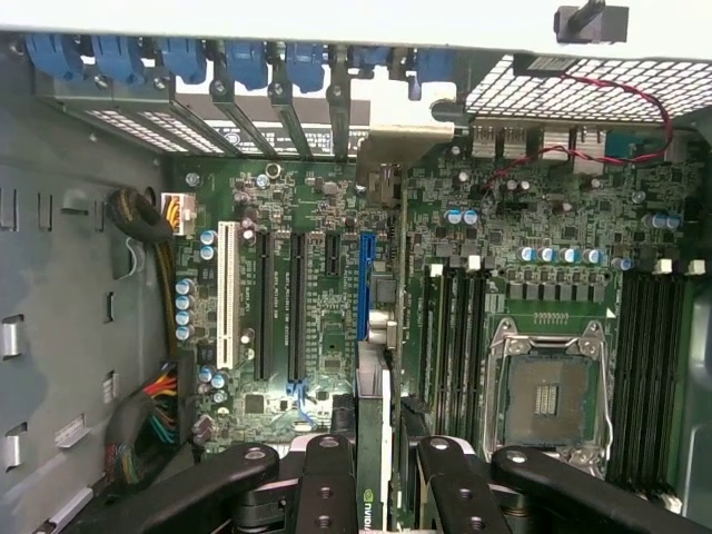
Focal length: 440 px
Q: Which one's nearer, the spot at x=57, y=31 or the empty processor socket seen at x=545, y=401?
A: The spot at x=57, y=31.
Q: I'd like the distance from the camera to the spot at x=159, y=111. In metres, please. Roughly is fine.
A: 0.16 m.
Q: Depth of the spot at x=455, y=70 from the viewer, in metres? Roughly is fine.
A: 0.14 m.
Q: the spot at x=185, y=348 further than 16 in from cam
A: No.
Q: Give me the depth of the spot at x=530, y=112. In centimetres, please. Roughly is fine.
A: 22 cm.
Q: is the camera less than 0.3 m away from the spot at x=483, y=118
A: Yes.
